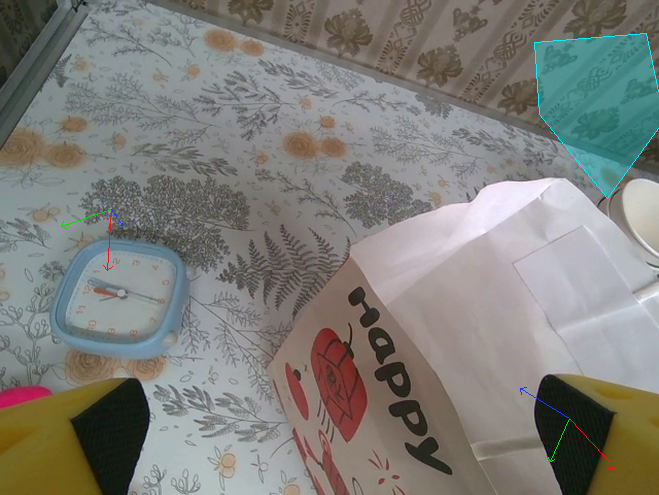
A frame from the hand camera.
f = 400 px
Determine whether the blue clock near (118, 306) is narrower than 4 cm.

no

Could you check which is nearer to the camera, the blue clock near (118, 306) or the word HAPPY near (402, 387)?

the word HAPPY

